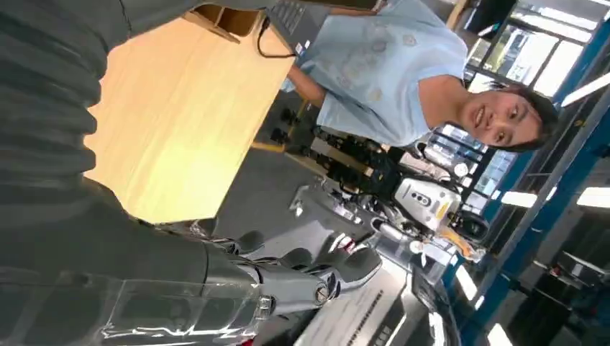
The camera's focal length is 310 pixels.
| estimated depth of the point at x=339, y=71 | 94.6 centimeters. |
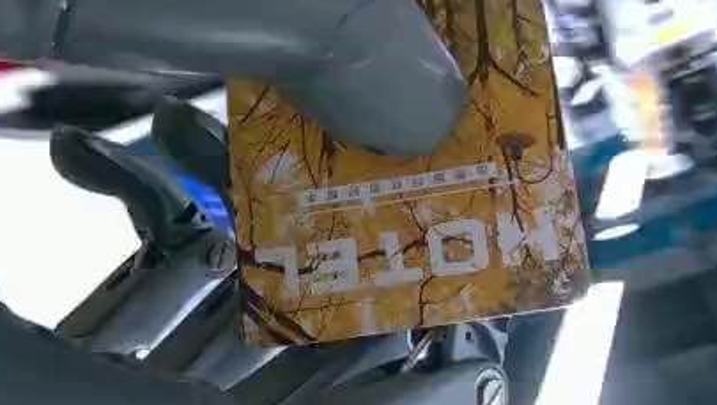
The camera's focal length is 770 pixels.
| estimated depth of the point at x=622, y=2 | 178.5 centimeters. |
